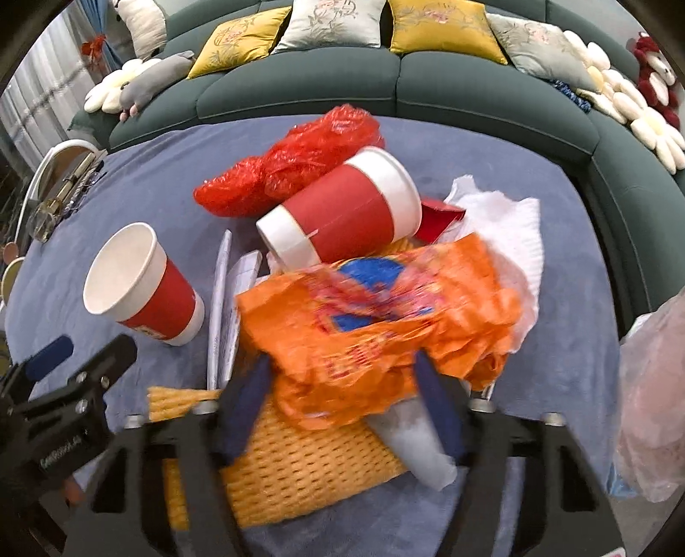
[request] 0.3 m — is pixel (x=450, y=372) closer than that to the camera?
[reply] yes
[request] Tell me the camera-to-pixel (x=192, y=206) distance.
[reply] 0.260 m
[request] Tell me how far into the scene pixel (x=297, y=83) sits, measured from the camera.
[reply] 0.618 m
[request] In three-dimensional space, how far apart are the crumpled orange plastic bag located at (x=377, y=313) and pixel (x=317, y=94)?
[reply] 0.777 m
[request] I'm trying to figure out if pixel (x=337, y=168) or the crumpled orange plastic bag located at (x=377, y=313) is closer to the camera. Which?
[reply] the crumpled orange plastic bag located at (x=377, y=313)
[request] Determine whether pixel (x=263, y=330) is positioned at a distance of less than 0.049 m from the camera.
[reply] no
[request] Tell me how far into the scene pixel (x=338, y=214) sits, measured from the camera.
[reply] 0.138 m
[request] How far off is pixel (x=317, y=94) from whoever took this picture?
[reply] 0.629 m
